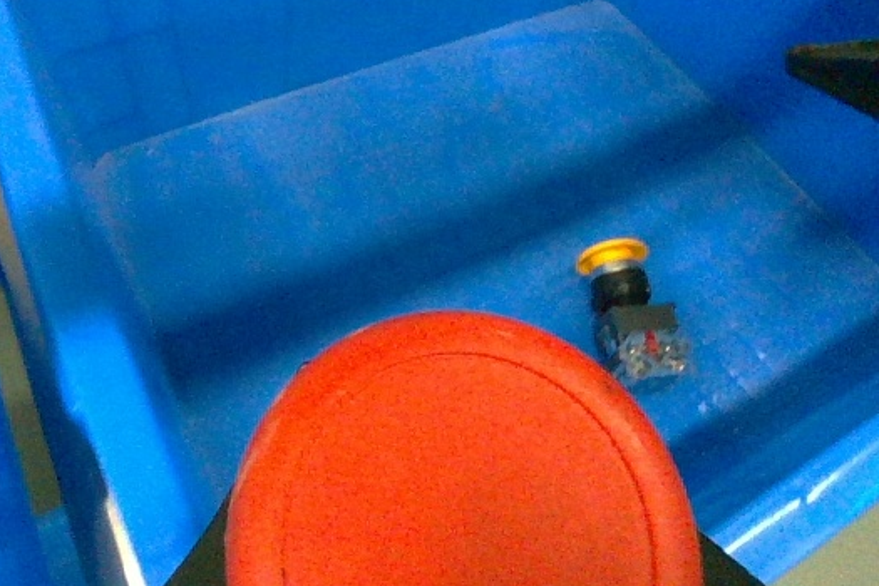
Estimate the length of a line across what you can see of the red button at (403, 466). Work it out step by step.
Actual size ≈ 4.3 cm
Edge pixels: (241, 466), (675, 466)
Apparent size = 675 − 241 = 434 px
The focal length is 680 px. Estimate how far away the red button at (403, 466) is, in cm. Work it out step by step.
Depth = focal length × actual size / apparent size = 680 × 4.3 / 434 = 6.7 cm
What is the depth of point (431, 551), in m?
0.06
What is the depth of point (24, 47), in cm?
23.5
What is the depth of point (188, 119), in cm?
40.2
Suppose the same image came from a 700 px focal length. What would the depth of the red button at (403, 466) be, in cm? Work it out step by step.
Depth = focal length × actual size / apparent size = 700 × 4.3 / 434 = 6.9 cm
